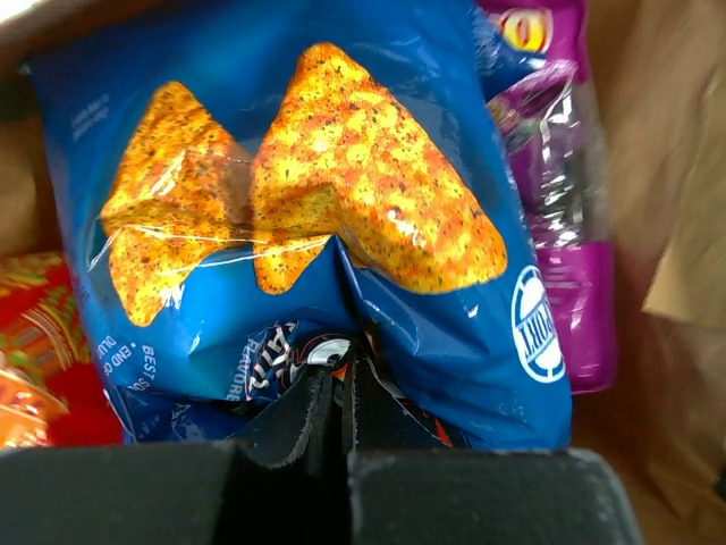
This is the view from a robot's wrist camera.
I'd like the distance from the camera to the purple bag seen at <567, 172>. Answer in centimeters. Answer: 14.9 cm
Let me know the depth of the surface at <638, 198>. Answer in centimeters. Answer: 15.7 cm
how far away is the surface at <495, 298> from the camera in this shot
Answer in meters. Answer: 0.099 m
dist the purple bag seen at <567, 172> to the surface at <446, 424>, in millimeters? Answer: 95 mm
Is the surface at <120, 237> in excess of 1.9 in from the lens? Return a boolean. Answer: true
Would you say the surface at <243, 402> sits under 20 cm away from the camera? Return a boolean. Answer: true
